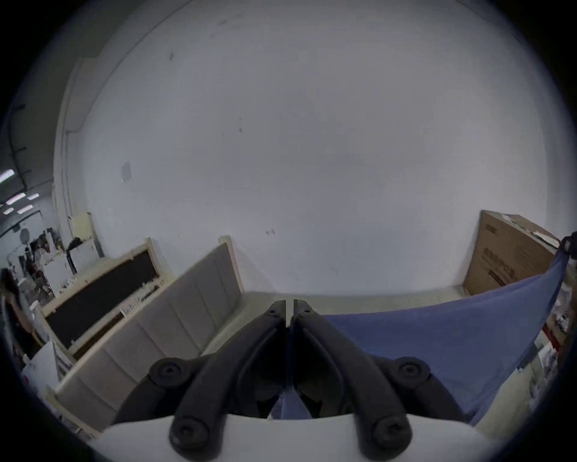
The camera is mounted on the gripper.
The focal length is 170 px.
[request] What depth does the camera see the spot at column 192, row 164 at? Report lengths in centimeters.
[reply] The spot at column 192, row 164 sits about 86.1 centimeters away.
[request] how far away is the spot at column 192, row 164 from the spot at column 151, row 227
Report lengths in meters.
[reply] Looks like 0.718 meters.
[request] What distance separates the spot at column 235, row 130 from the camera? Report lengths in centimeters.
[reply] Approximately 74.5 centimeters.
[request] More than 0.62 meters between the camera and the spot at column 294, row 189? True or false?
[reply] True
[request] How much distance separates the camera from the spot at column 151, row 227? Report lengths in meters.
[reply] About 1.121 meters from the camera.
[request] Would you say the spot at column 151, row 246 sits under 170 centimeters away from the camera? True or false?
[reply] True
